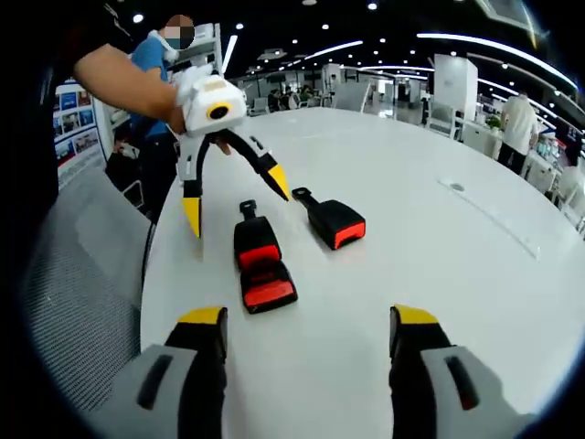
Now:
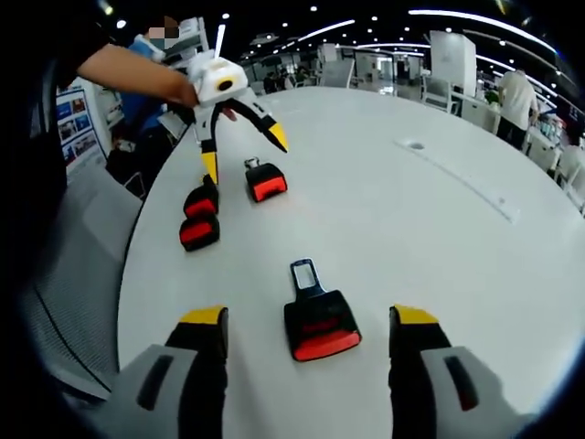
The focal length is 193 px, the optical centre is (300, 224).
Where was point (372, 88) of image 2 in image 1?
[372, 111]
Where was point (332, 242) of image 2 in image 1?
[425, 296]
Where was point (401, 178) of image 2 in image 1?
[457, 224]
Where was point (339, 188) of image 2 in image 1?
[412, 235]
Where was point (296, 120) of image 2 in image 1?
[328, 145]
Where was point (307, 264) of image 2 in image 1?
hidden
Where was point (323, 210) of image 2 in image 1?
[406, 261]
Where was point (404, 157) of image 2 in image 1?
[451, 199]
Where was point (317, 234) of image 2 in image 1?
[410, 288]
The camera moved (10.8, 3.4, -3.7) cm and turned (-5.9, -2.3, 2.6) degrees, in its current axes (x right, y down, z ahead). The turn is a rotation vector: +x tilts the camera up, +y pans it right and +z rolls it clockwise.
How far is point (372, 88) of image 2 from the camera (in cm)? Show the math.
Match in image 1: (372, 111)
Lens distortion: too large to triangulate
Depth by eye: about 414.1 cm
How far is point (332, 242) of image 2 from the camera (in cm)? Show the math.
Match in image 1: (425, 296)
Lens distortion: too large to triangulate
Depth by eye: about 20.0 cm
